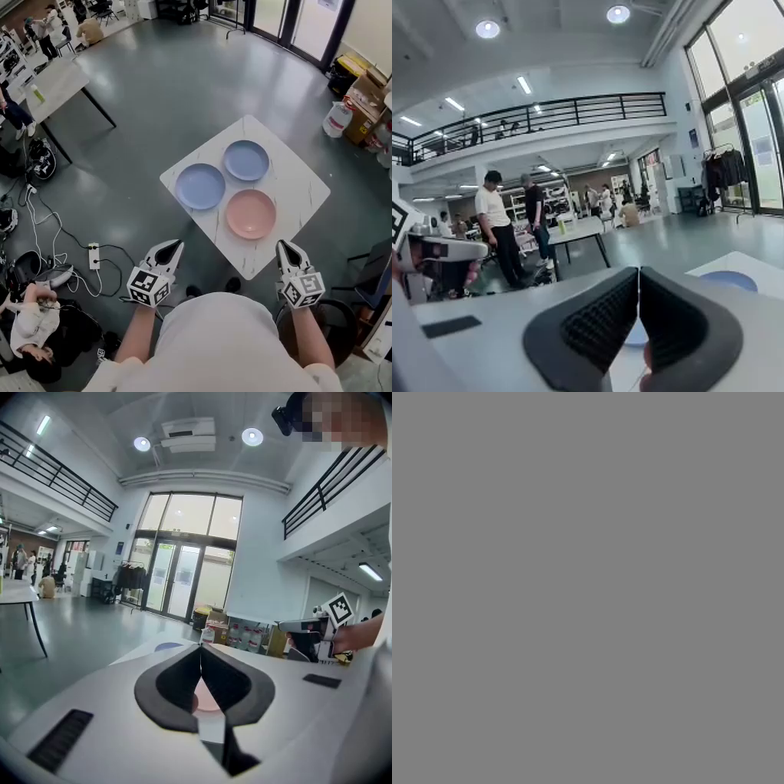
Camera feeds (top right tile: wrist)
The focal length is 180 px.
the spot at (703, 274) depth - 64.0 cm
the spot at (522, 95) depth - 468.4 cm
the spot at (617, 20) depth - 299.1 cm
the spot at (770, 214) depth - 217.0 cm
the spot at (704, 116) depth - 345.7 cm
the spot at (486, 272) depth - 367.7 cm
